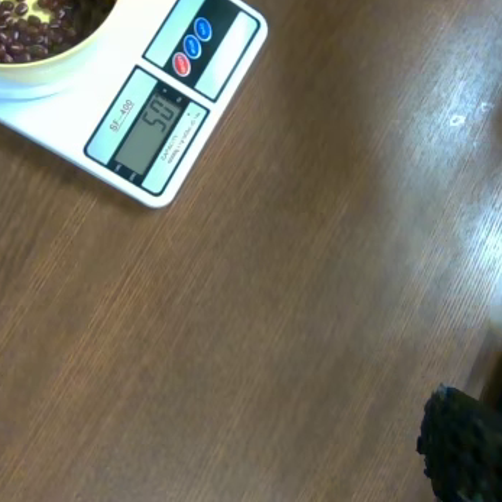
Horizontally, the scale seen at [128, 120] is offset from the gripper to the left.
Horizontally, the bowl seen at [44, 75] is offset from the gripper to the left.
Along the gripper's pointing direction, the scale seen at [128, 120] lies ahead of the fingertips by 23.0 cm.
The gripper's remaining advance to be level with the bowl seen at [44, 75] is 20.4 cm.
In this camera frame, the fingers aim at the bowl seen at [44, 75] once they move up.
